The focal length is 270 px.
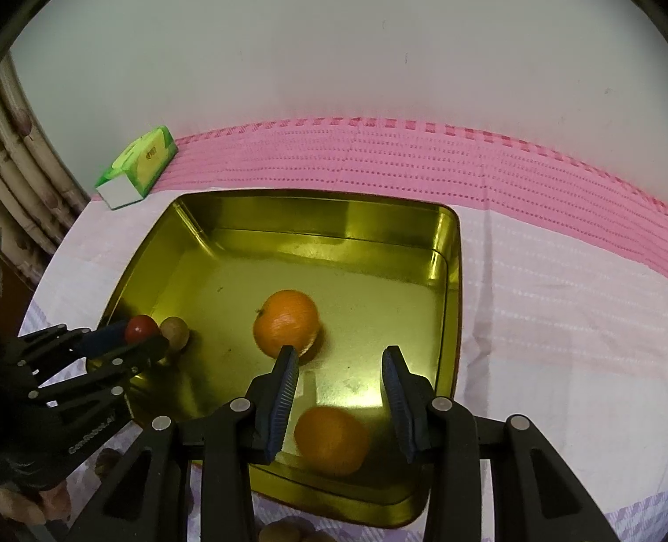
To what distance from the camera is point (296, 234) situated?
224mm

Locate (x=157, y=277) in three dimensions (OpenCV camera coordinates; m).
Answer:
(-0.158, 0.004, 0.206)

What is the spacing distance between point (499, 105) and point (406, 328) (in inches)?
11.89

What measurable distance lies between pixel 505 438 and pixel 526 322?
12.4cm

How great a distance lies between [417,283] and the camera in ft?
0.60

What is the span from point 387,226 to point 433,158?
13.8 cm

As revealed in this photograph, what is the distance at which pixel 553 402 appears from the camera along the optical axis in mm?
116

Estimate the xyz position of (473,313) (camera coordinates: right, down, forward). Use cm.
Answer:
(9.3, 2.8, 16.2)

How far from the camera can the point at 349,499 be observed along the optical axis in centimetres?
11.0

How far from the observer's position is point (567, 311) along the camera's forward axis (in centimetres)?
14.7

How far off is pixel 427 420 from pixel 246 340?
0.465ft

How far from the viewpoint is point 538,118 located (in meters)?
0.23

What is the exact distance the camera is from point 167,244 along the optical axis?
0.21m

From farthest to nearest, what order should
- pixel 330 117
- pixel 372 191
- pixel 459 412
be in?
1. pixel 330 117
2. pixel 372 191
3. pixel 459 412

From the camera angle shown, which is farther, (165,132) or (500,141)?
(165,132)

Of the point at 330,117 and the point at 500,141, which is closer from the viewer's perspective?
the point at 500,141

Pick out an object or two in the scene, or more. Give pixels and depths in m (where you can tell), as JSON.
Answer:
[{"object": "orange", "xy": [286, 322], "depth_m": 0.141}, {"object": "gold tin", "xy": [447, 293]}]

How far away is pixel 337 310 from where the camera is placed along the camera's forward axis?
0.18 meters
